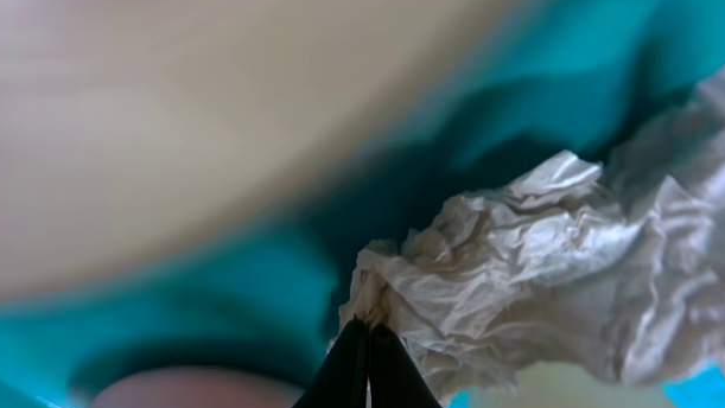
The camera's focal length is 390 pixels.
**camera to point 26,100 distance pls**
Its depth is about 78 mm.

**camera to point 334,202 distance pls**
Its depth is about 91 mm.

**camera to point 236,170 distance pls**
Its depth is about 86 mm.

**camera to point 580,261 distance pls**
Its depth is about 93 mm.

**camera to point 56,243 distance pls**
Its depth is about 103 mm.

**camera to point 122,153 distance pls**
Its depth is about 85 mm.

